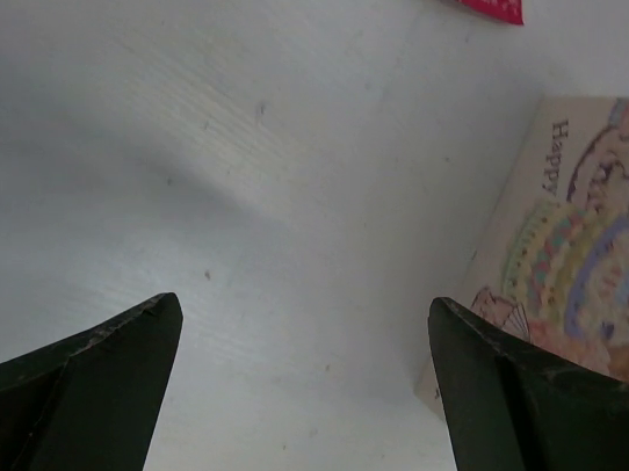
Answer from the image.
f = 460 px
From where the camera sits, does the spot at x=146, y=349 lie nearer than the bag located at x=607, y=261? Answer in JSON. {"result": true}
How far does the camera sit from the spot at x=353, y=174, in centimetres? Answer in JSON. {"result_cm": 24}
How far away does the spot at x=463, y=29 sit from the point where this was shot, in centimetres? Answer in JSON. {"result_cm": 24}
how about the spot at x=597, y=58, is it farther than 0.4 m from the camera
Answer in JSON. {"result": false}
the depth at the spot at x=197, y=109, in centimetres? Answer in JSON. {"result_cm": 20}
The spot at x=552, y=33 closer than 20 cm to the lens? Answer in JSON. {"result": false}
